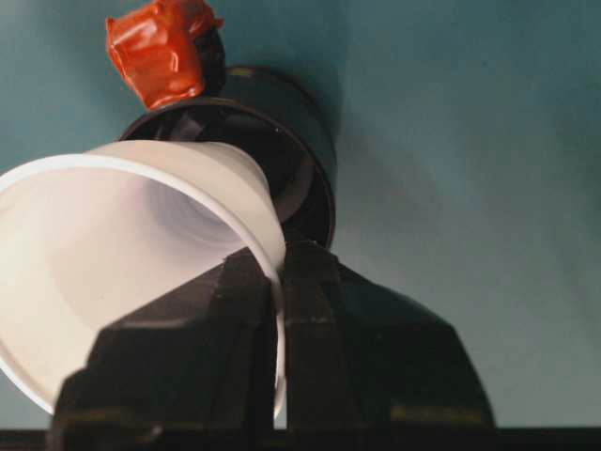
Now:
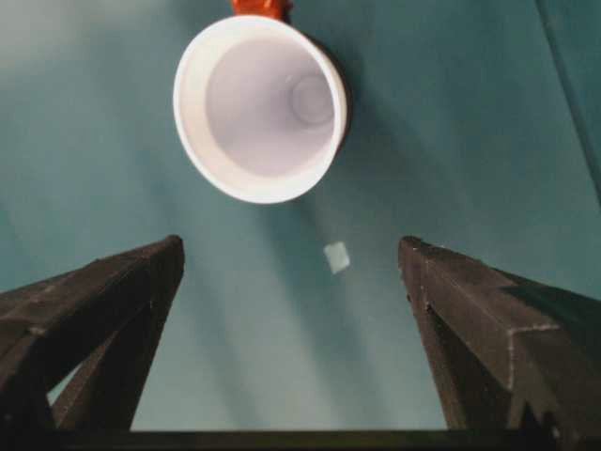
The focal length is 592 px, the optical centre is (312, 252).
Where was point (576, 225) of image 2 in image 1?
out of view
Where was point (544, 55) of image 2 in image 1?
out of view
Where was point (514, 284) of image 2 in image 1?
on the gripper
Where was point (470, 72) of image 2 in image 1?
[502, 78]
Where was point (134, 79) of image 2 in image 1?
[11, 135]
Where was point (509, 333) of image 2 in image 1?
on the gripper
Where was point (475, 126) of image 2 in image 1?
[511, 153]
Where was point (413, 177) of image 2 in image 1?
[426, 227]
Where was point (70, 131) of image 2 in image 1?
out of view
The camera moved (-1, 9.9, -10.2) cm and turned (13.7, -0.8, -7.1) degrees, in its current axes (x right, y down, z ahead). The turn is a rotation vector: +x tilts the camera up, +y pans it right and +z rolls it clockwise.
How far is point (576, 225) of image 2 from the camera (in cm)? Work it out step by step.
Same point in image 1: out of view, so can't triangulate
Depth ≈ 34.0 cm
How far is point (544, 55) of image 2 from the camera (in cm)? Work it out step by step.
Same point in image 1: out of view, so can't triangulate
Depth ≈ 32.1 cm
